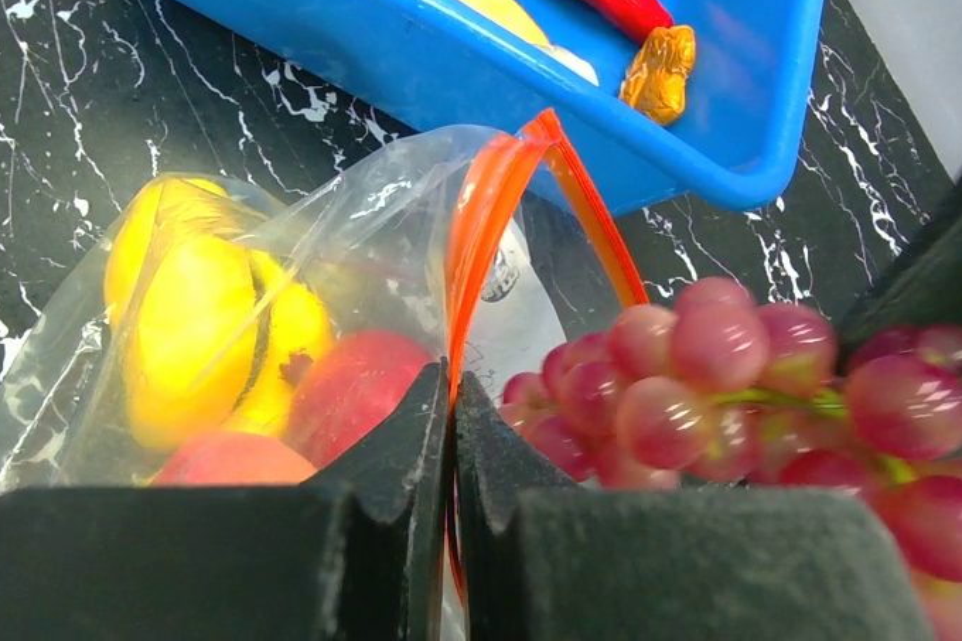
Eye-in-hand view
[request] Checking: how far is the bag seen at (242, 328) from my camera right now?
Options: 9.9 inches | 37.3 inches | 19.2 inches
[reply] 9.9 inches
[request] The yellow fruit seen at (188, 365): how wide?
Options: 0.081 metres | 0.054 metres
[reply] 0.054 metres
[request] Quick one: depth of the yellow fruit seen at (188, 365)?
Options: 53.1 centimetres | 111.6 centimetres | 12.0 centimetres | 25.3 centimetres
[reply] 25.3 centimetres
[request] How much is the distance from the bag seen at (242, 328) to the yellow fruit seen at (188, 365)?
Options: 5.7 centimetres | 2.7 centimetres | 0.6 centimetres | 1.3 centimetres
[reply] 2.7 centimetres
